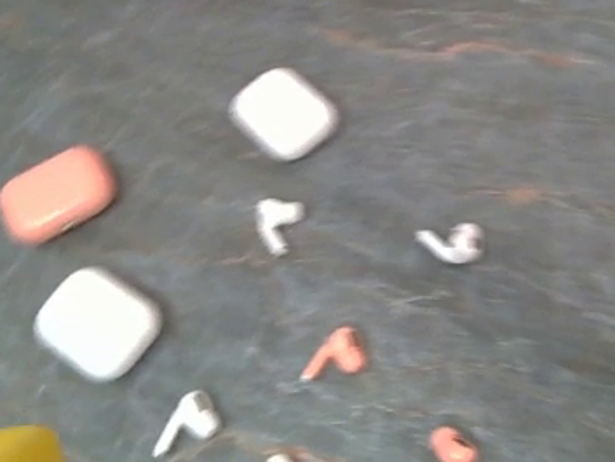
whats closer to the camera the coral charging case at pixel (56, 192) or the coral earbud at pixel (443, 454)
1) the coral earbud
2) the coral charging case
1) the coral earbud

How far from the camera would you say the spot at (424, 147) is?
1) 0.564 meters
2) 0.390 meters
2) 0.390 meters

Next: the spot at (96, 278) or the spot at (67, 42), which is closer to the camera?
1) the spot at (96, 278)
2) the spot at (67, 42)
1) the spot at (96, 278)

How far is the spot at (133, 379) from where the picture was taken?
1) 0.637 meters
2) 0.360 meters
2) 0.360 meters

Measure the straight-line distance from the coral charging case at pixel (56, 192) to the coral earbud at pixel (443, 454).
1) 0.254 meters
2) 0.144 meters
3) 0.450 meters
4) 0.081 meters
1) 0.254 meters

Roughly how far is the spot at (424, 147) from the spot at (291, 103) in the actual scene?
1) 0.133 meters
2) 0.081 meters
2) 0.081 meters

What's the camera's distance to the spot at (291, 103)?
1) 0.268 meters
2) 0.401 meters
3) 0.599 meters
2) 0.401 meters

